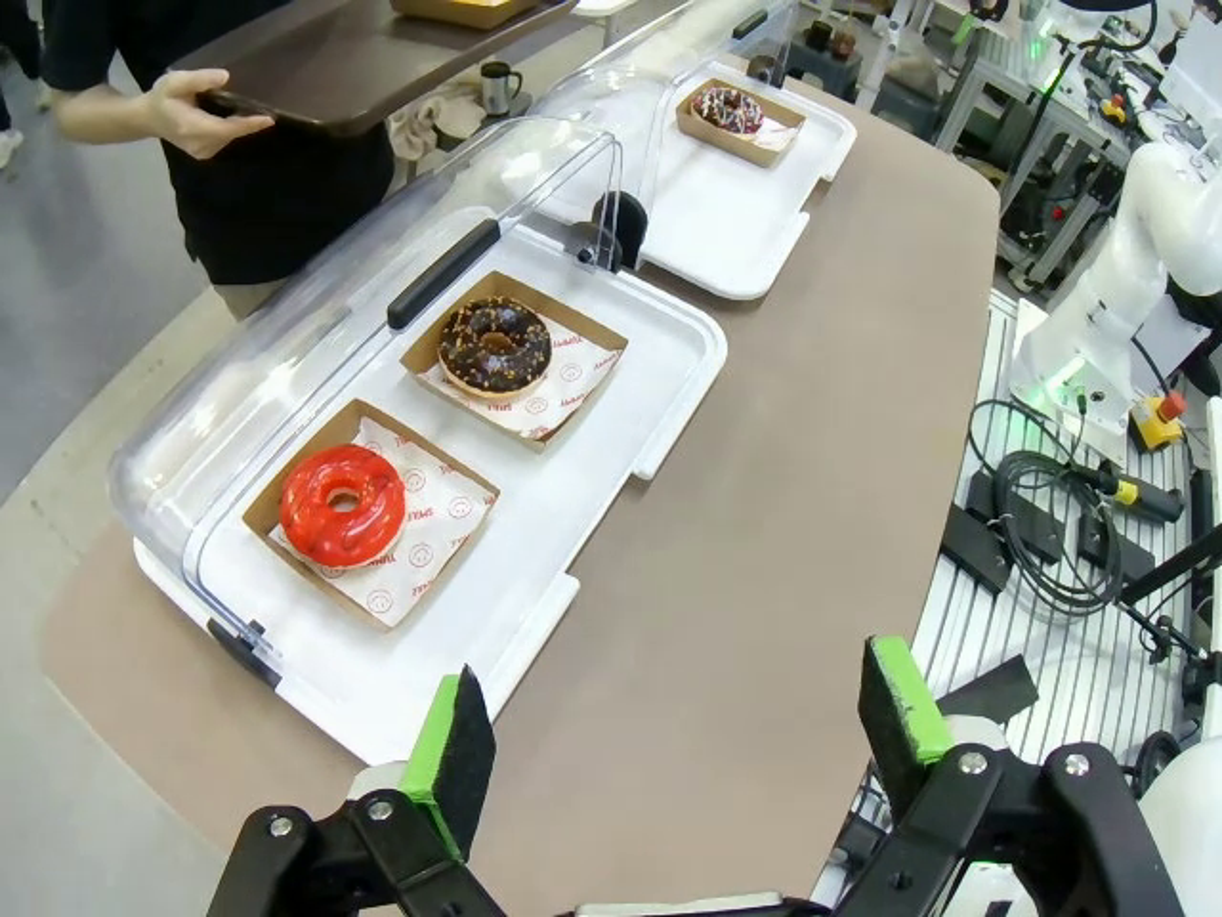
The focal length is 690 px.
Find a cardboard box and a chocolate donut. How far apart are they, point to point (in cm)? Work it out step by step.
Cardboard box: pixel (694, 125), depth ~ 77.3 cm
Chocolate donut: pixel (493, 352), depth ~ 54.5 cm
Difference in the image plane ~ 38.1 cm
Depth difference = 77.3 - 54.5 = 22.8 cm
Total distance = sqrt(difference in the image plane**2 + depth difference**2) = sqrt(38.1**2 + 22.8**2) = 44.4 cm
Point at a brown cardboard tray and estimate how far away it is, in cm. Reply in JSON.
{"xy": [417, 362], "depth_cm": 53.8}
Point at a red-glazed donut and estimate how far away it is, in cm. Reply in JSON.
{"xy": [337, 535], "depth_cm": 44.2}
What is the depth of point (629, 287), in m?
0.61
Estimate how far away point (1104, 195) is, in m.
1.83
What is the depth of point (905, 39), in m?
1.93
